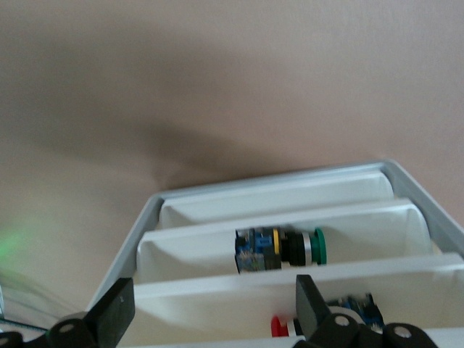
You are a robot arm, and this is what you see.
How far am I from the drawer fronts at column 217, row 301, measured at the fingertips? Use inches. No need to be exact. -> Close to 2 inches.
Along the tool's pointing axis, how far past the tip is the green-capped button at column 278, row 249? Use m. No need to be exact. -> Still 0.07 metres.
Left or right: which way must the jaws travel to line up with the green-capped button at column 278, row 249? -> For the green-capped button at column 278, row 249, it's right.
